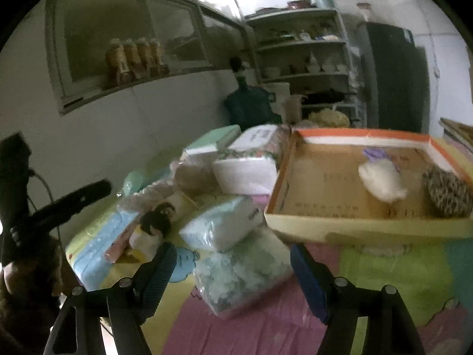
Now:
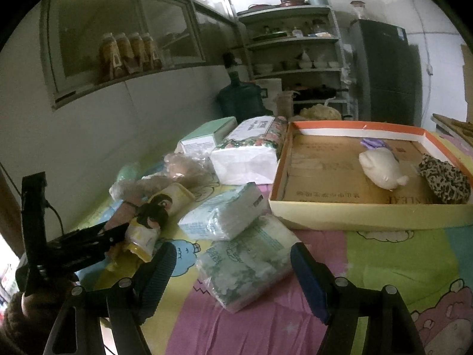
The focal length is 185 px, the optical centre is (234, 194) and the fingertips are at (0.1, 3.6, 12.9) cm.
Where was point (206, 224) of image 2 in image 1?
[202, 236]
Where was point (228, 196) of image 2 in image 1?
[225, 209]
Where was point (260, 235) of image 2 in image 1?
[254, 247]
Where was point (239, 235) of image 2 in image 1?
[234, 247]
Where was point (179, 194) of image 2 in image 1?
[182, 203]
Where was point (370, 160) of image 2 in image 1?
[369, 173]
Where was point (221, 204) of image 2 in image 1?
[218, 216]
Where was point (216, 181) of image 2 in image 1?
[218, 190]
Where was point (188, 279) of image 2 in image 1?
[186, 285]
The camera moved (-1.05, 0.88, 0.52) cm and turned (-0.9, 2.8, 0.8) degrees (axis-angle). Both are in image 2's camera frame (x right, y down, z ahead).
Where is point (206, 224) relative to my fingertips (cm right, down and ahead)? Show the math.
Match in image 1: (202, 236)
Lens distortion: small
Without the rotation = (202, 236) rotated by (0.9, -2.8, -0.8) degrees = (193, 234)
Shift in x = 193 - 206 = -13 px
Pixels from centre = 193 - 234 = -41 px
Depth = (focal length × move right - pixels from centre × move ahead) / shift = (185 × (-1.05) - (-41) × 0.52) / (-13) = (-194.25 - (-21.32)) / (-13) = -172.93 / (-13) = 13.3 cm
Right of the camera = (x - centre x) × depth / focal length = (206 - 234) × 13.3 / 185 = -2.0 cm
Down from the camera = (y - centre y) × depth / focal length = (224 - 194) × 13.3 / 185 = 2.2 cm
From the fingertips = (right, down, depth) - fingertips = (-2.0, 2.2, 13.3) - (0.1, 3.6, 12.9) = (-2.1, -1.4, 0.4) cm
Between the fingers? maybe
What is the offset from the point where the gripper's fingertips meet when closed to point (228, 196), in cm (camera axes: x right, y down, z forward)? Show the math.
Match in image 1: (225, 209)
Lens distortion: small
Without the rotation = (225, 209) rotated by (0.9, -2.8, -0.8) degrees = (216, 206)
Shift in x = 216 - 228 = -12 px
Pixels from centre = 216 - 234 = -18 px
Depth = (focal length × move right - pixels from centre × move ahead) / shift = (185 × (-1.05) - (-18) × 0.52) / (-12) = (-194.25 - (-9.36)) / (-12) = -184.89 / (-12) = 15.4 cm
Right of the camera = (x - centre x) × depth / focal length = (228 - 234) × 15.4 / 185 = -0.5 cm
Down from the camera = (y - centre y) × depth / focal length = (196 - 194) × 15.4 / 185 = 0.2 cm
From the fingertips = (right, down, depth) - fingertips = (-0.5, 0.2, 15.4) - (0.1, 3.6, 12.9) = (-0.6, -3.4, 2.5) cm
Between the fingers? no
